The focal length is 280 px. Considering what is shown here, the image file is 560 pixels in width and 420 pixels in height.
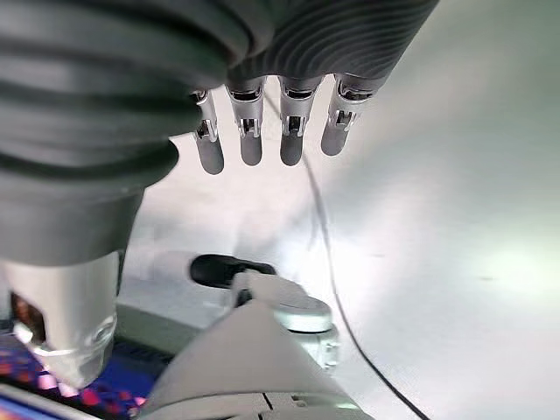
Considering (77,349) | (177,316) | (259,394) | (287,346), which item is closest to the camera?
(77,349)

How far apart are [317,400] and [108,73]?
0.556 feet

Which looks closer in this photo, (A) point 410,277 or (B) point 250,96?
(B) point 250,96

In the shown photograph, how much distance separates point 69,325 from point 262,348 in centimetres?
16.0

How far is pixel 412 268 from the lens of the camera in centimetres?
64.4

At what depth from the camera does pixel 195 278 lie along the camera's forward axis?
59.7 centimetres

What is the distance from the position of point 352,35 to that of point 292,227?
22.60 inches

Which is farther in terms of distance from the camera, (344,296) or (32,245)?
(344,296)

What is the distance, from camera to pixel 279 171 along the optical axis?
0.650 m

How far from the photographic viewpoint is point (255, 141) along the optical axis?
0.549ft

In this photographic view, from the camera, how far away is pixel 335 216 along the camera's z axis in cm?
64.4

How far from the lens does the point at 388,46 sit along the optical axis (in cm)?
7.6

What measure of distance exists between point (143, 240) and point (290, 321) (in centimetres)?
46.2

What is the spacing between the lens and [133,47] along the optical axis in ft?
0.126

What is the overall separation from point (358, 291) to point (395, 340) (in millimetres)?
137

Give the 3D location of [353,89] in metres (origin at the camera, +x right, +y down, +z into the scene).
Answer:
(0.035, -0.054, 0.114)

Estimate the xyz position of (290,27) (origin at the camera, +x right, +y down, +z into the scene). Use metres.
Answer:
(0.005, -0.044, 0.063)

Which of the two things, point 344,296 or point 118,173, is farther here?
point 344,296

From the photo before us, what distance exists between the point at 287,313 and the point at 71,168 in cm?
25.4

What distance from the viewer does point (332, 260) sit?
63.7cm

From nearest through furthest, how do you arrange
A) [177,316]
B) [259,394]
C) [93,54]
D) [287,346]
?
[93,54] → [259,394] → [287,346] → [177,316]

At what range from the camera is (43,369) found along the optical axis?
305 millimetres

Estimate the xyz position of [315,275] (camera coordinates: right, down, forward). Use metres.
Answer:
(0.110, 0.119, 0.633)
